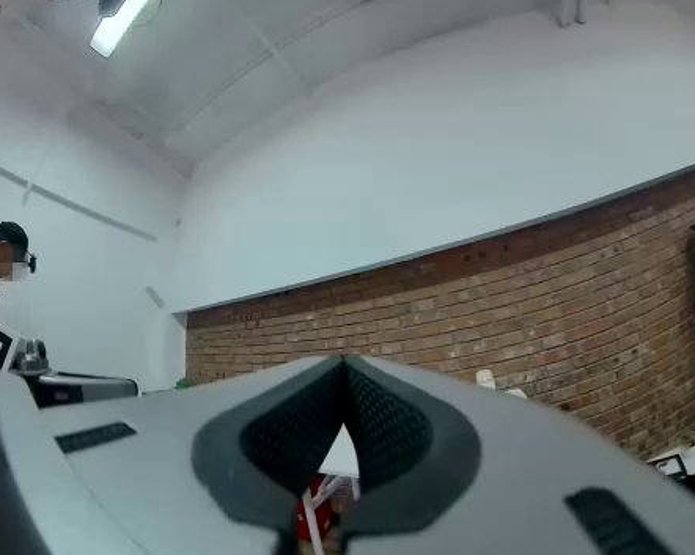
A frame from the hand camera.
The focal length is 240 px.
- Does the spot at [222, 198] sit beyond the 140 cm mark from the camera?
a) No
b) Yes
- b) Yes
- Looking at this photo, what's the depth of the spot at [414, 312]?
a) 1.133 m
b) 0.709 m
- a) 1.133 m
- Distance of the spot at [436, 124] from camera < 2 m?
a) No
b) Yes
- b) Yes
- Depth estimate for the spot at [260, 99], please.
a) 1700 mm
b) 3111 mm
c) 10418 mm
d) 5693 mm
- a) 1700 mm
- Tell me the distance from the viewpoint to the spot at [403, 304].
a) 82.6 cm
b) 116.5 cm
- b) 116.5 cm
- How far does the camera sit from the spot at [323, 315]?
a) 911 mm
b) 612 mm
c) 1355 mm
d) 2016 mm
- c) 1355 mm
